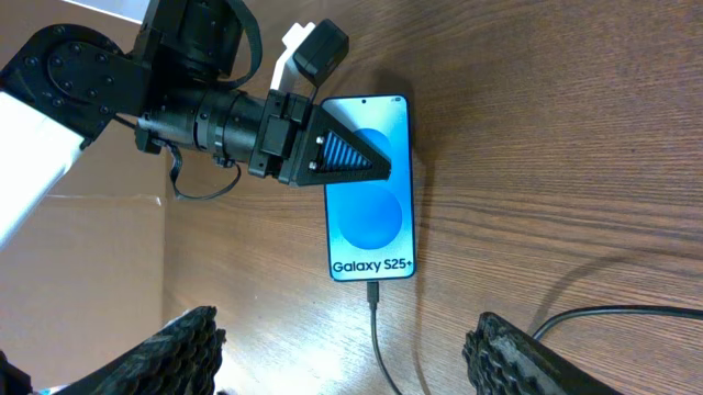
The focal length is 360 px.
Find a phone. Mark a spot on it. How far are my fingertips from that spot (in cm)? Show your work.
Where the fingertips would meet: at (347, 327), depth ~ 9.5 cm
Phone: at (367, 204), depth ~ 29.8 cm
Forward = object depth - fingertip depth = 29.8 - 9.5 = 20.3 cm
Right of the fingertips ~ 1.6 cm
Down from the fingertips ~ -2.8 cm
Straight-line distance = sqrt(forward**2 + right**2 + down**2) = sqrt(20.3**2 + 1.6**2 + (-2.8)**2) = 20.6 cm
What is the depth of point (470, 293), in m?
0.277
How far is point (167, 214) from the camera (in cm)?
86.2
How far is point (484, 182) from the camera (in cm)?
27.1
